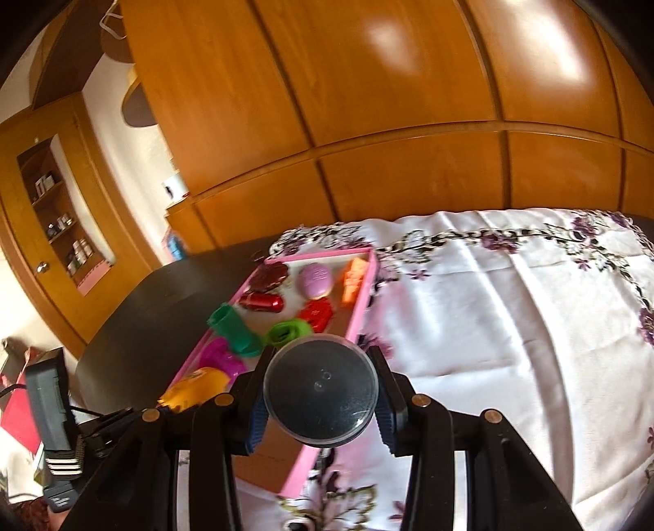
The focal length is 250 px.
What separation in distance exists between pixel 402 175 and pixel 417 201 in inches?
2.50

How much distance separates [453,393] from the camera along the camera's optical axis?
17.1 centimetres

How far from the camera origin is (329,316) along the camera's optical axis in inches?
11.20

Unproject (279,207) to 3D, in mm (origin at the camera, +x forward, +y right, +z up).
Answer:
(566, -98, 183)

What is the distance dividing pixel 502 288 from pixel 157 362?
20.07 inches

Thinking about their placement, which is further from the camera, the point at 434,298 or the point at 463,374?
the point at 434,298

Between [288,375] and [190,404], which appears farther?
[190,404]

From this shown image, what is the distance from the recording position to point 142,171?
1.209 m

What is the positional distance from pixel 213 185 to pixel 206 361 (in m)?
0.497

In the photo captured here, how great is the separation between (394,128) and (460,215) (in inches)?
7.81

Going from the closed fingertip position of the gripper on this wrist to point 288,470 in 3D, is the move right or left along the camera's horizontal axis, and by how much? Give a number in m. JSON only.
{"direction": "left", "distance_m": 0.027}

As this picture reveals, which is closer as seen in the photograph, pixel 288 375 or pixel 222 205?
pixel 288 375

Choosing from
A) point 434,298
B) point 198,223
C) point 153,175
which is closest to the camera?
point 434,298

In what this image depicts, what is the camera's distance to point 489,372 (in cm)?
17.1

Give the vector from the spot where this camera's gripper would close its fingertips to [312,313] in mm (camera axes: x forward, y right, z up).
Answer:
(152, -11, 5)

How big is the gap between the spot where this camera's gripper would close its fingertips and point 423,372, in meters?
0.118

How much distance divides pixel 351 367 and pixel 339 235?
38.6 cm

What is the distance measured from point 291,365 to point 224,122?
0.571 metres

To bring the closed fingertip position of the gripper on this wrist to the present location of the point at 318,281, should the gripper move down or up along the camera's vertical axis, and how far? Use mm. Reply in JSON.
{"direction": "up", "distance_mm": 41}

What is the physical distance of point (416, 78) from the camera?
304mm

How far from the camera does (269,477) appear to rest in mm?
157

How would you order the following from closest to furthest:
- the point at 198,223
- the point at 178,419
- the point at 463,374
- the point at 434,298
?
the point at 178,419, the point at 463,374, the point at 434,298, the point at 198,223

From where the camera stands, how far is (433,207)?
18.13 inches

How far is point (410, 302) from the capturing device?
0.267 metres

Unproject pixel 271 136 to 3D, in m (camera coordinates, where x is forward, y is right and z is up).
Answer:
(0.453, -0.105, 0.312)

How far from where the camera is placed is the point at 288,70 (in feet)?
1.140

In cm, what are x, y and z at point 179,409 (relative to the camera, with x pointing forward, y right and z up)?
(18.7, -13.3, -11.7)
